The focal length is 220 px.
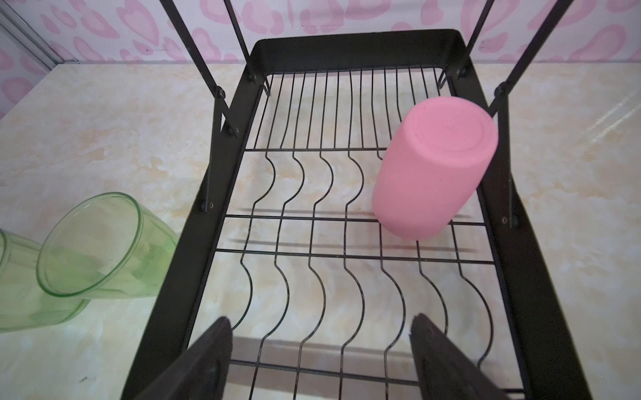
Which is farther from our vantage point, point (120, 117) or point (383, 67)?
point (120, 117)

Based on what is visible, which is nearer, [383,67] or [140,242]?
[140,242]

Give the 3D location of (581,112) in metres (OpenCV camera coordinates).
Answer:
(0.353, -0.112, 0.301)

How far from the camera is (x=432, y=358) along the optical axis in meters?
0.075

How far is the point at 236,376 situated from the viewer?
203 mm

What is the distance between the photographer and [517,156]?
0.281 m

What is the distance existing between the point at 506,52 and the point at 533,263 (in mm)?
382

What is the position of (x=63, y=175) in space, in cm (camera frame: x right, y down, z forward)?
(-39.3, -3.7, 34.5)

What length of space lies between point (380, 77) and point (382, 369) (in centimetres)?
36.2

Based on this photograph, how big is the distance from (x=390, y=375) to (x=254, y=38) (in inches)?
20.61

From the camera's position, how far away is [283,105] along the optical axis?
0.352 m

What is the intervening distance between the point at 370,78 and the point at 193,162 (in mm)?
297

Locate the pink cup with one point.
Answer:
[433,166]

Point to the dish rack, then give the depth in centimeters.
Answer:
[194,249], 21.0 centimeters

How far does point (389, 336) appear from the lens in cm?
20.2

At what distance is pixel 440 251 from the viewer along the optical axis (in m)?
0.221

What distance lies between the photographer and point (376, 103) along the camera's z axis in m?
0.331

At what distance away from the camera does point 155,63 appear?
462 millimetres

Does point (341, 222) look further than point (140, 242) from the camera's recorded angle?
Yes
